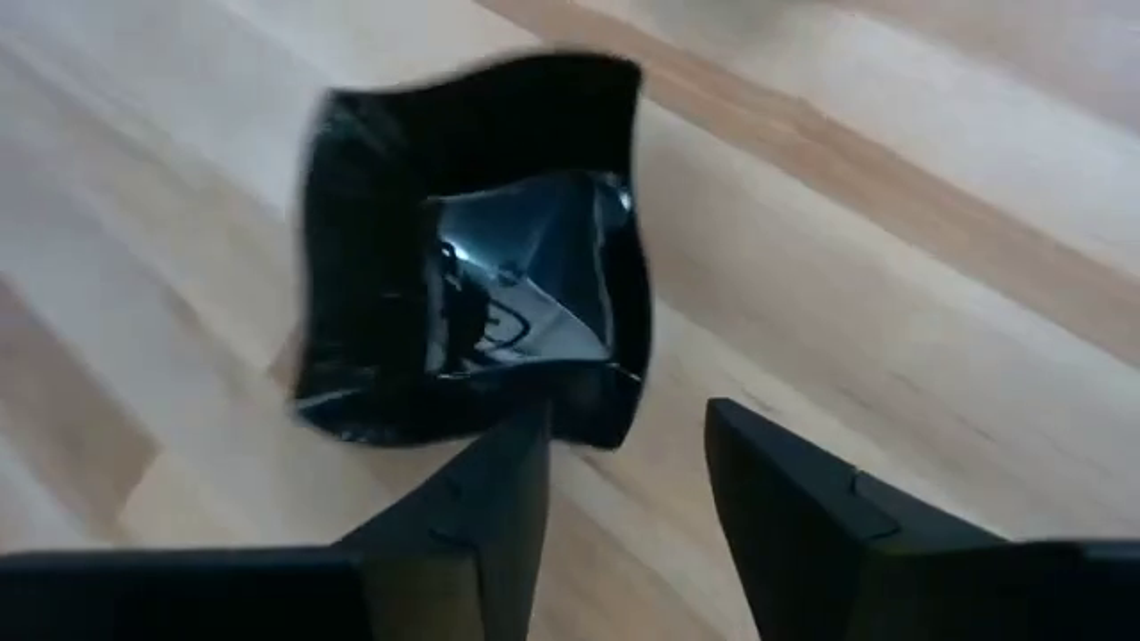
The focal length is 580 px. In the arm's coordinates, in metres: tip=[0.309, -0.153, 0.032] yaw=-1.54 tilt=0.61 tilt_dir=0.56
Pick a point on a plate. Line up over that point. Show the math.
Plate: pixel (472, 294)
Spot straight below the gripper: (677, 418)
Error right in the picture ≈ -0.051 m
Error up in the picture ≈ 0.034 m
Picture right, in the arm's axes = (cos(yaw), sin(yaw)) = (cos(-1.54), sin(-1.54)) = (0.031, -1.000)
Picture up, in the arm's axes = (-sin(yaw), cos(yaw)) = (1.000, 0.031)
Move = error right × picture right + error up × picture up = -0.051 × (0.031, -1.000) + 0.034 × (1.000, 0.031) = (0.032, 0.052) m
Goal = tip + move = (0.309, -0.153) + (0.032, 0.052) = (0.341, -0.101) m
Distance to move = √(0.032² + 0.052²) = 0.061 m
Already lined up (within 0.02 m)? 0.061 ≥ 0.02, so no
